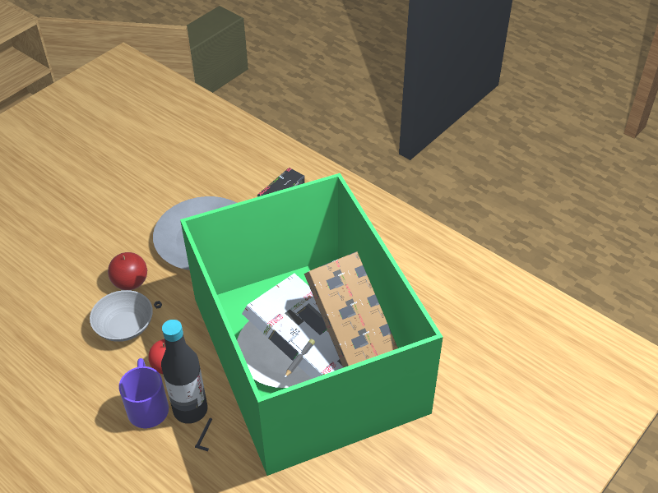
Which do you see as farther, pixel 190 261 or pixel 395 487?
pixel 190 261

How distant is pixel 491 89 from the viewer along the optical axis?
3366 millimetres

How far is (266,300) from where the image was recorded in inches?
60.59

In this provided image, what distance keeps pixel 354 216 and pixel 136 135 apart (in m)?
0.685

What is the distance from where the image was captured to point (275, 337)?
1.501 m

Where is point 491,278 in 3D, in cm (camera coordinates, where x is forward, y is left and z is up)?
(172.5, -31.6, -6.2)

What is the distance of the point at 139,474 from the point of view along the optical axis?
1.447 metres

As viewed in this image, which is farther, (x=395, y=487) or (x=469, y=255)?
(x=469, y=255)

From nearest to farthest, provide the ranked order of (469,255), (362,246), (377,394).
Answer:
(377,394)
(362,246)
(469,255)

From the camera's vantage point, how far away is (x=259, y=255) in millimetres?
1666

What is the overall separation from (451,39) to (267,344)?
1.641 m

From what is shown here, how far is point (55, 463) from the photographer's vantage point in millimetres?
1461

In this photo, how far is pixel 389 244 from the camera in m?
1.786

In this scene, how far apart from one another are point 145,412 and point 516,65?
2480mm

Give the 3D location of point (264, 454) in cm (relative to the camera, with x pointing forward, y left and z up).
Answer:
(139.4, 10.1, -32.7)

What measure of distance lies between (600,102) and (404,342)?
2136 mm

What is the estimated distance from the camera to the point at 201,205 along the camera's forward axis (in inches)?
72.65

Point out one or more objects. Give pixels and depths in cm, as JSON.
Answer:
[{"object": "bottle", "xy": [183, 375], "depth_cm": 140.8}, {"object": "box", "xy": [350, 310], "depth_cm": 147.5}]
